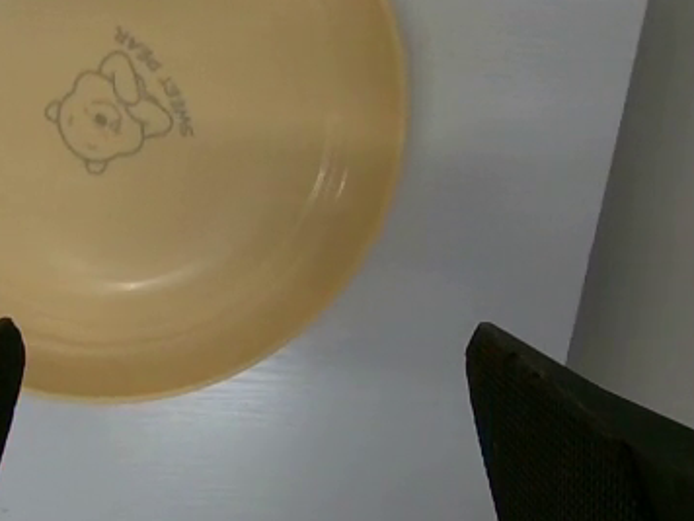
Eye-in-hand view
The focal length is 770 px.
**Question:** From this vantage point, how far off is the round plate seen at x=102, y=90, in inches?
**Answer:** Depth: 10.3 in.

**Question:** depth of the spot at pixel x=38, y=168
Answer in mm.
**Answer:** That's 261 mm.

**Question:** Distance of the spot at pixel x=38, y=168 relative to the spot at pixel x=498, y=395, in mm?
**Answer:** It's about 195 mm.

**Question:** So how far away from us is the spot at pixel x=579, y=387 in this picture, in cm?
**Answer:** I'd estimate 11.1 cm.

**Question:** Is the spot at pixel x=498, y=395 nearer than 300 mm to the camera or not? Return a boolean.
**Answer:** True

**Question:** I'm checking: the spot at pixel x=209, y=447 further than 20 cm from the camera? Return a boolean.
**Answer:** True

